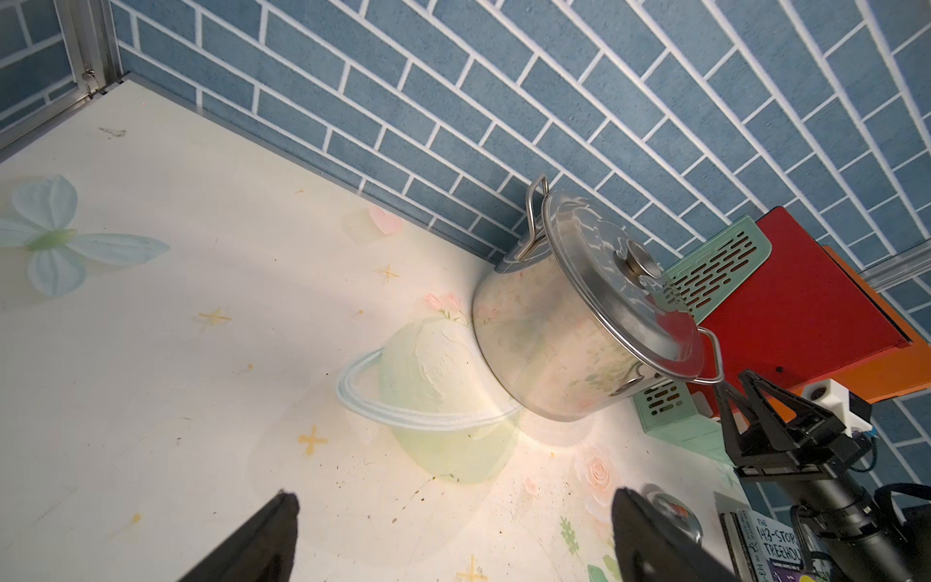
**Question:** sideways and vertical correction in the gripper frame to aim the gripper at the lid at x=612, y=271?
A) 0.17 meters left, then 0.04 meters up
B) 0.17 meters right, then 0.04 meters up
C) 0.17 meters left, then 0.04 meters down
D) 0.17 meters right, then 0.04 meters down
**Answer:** D

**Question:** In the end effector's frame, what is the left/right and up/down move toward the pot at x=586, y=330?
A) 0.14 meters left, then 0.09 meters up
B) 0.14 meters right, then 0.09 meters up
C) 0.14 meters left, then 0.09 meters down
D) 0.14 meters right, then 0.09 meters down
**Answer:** D

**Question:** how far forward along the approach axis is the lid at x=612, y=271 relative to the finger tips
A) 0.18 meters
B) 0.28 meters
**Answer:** B

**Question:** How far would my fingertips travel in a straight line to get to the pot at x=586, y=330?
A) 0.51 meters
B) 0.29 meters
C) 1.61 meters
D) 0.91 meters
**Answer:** B

